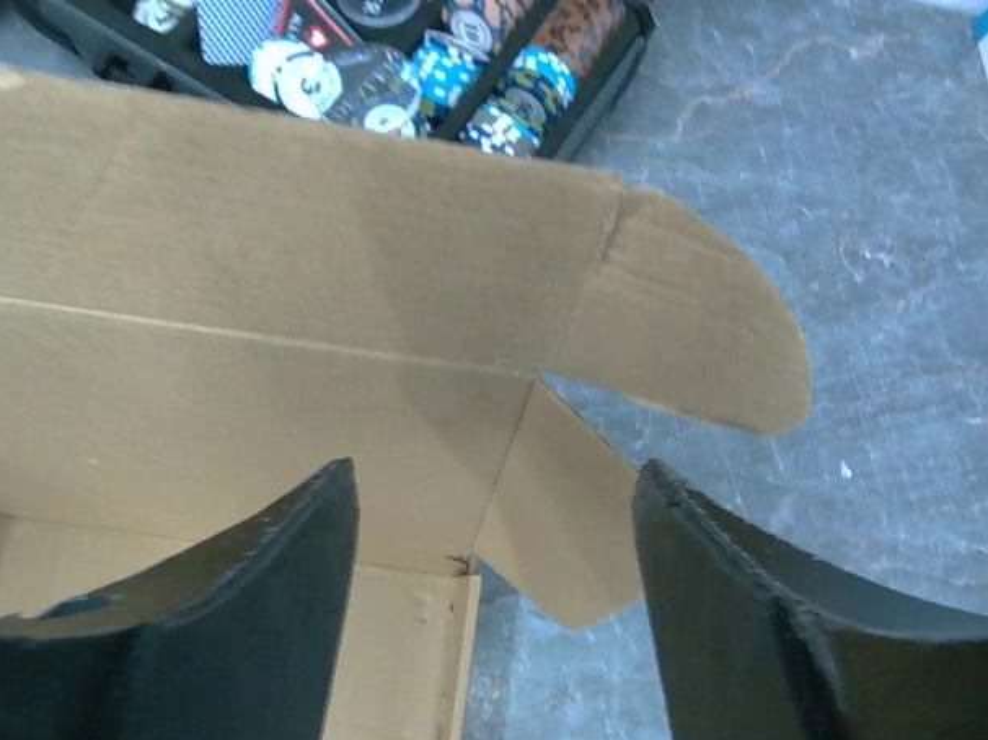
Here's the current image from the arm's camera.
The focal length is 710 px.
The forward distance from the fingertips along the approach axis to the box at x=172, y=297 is 2.8 centimetres.
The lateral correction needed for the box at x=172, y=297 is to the left.
